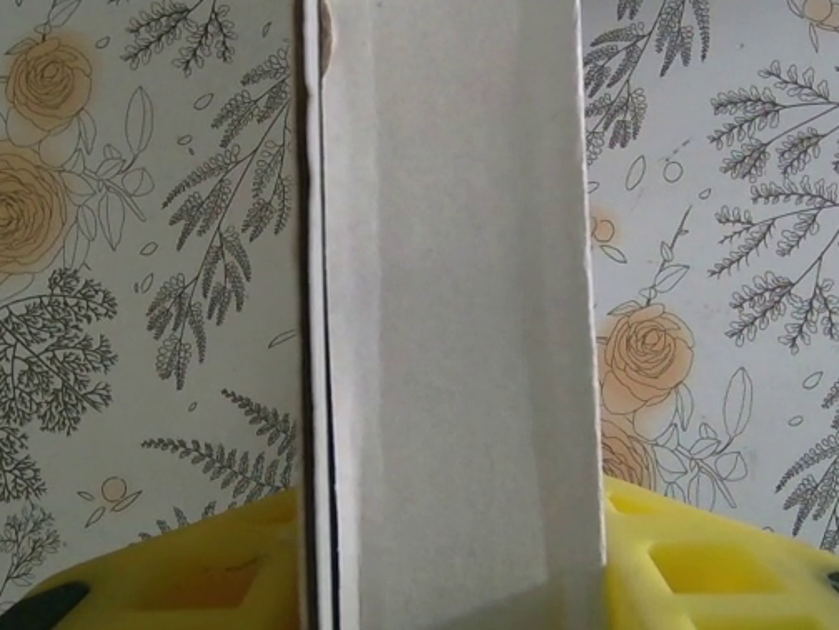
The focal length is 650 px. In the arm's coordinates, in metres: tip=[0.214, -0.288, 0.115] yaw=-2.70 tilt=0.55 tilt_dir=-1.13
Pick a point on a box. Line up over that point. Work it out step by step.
Box: at (446, 237)
Spot straight below the gripper: (456, 508)
Offset right in the picture ≈ 0.000 m
Offset up in the picture ≈ 0.034 m
Picture right, in the arm's axes = (cos(yaw), sin(yaw)) = (cos(-2.70), sin(-2.70)) = (-0.904, -0.427)
Picture up, in the arm's axes = (-sin(yaw), cos(yaw)) = (0.427, -0.904)
Move = offset right × picture right + offset up × picture up = 0.000 × (-0.904, -0.427) + 0.034 × (0.427, -0.904) = (0.015, -0.031) m
Goal = tip + move = (0.214, -0.288) + (0.015, -0.031) = (0.229, -0.319) m
Distance to move = √(0.015² + (-0.031)²) = 0.034 m
Lined up before moving (within 0.02 m)? 0.034 ≥ 0.02, so no
